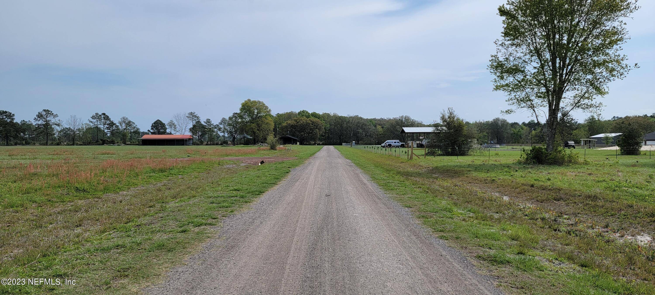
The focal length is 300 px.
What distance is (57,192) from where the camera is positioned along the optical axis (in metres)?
9.84

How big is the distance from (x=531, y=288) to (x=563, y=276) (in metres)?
0.75

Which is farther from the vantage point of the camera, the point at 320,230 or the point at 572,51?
the point at 572,51

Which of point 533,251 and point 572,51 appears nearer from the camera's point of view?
point 533,251

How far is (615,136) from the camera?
3049 inches

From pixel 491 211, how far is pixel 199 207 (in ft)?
26.8

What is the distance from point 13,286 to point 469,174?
56.6 ft

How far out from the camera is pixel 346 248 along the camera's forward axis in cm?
495

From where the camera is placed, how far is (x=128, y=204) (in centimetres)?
895

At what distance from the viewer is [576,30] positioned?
60.1 ft

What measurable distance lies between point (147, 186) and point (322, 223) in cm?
960

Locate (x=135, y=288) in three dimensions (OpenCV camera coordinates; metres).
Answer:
(-2.30, 1.69, 3.55)

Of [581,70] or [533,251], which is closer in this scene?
[533,251]

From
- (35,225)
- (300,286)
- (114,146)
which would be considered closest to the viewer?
(300,286)

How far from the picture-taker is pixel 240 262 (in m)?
4.34

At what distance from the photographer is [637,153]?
29.7 metres

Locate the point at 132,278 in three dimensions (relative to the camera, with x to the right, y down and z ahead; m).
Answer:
(-2.52, 1.69, 3.83)

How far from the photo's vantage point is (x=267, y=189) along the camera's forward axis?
1148 cm

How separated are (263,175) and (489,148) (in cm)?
3749

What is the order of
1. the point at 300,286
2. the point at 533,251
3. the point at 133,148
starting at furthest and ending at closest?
the point at 133,148 → the point at 533,251 → the point at 300,286

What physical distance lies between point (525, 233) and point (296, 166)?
675 inches

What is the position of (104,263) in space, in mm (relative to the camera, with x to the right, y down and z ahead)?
(-3259, 1691, 4352)

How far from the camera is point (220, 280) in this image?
12.4ft
